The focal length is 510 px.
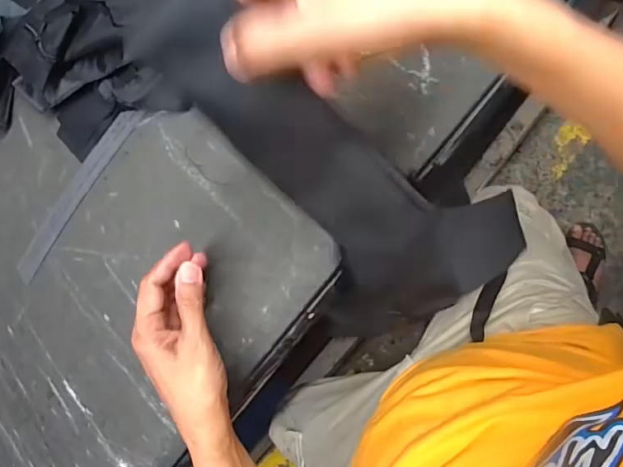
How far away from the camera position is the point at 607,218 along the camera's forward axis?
44.31 inches

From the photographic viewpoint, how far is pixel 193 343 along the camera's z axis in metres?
0.368

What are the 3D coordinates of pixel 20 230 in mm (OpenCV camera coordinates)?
(-354, 3, 539)

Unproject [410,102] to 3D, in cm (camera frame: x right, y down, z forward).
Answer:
(8.4, -11.3, 42.1)

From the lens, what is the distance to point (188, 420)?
0.369 m

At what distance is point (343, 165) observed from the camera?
0.305 metres

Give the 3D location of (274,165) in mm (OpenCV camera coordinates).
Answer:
(-22, -39, 295)

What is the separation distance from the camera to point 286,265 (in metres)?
0.426

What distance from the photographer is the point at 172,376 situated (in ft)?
1.201

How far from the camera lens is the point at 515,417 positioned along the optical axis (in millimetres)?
324

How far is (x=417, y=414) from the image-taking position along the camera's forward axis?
0.387 meters

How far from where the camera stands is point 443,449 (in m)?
0.345
